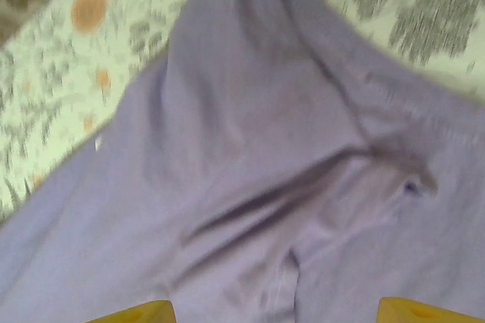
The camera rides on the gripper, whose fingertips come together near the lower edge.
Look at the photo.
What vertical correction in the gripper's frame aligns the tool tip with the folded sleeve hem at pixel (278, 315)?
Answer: The up/down move of the end effector in its own frame that lines it up with the folded sleeve hem at pixel (278, 315) is 11 centimetres down.
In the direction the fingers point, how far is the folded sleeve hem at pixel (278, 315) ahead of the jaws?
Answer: The gripper's remaining advance to be level with the folded sleeve hem at pixel (278, 315) is 10 centimetres.
